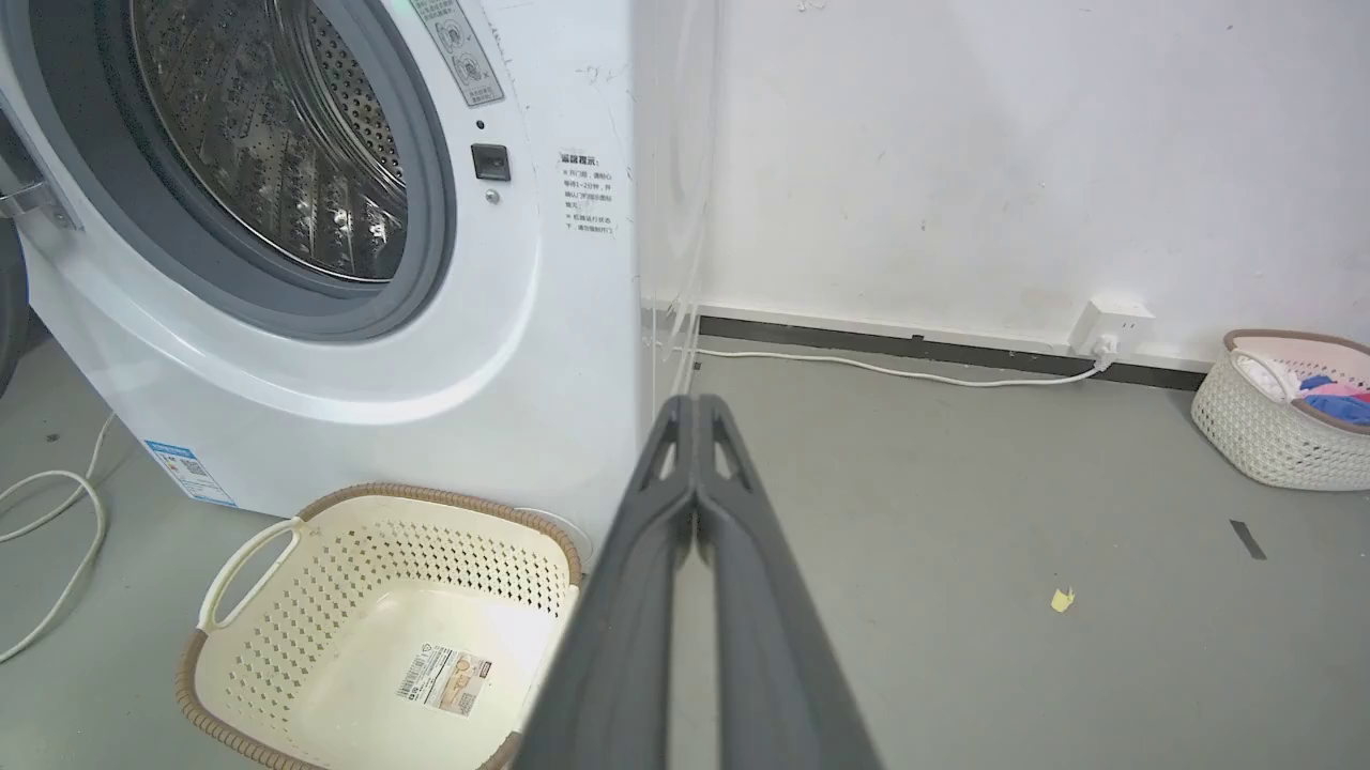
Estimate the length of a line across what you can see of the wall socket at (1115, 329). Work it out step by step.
Actual size ~ 11.3 cm
Edge pixels: (1075, 326), (1149, 332)
Apparent size = sqrt((1149 - 1075)**2 + (332 - 326)**2) = 74 px
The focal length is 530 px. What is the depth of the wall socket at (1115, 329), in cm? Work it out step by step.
Depth = focal length * actual size / apparent size = 530 * 11.3 / 74 = 80.9 cm
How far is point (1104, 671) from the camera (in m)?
0.556
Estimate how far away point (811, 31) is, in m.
0.681
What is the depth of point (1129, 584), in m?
0.636
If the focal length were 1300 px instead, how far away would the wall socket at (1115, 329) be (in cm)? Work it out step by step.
Depth = focal length * actual size / apparent size = 1300 * 11.3 / 74 = 198.5 cm
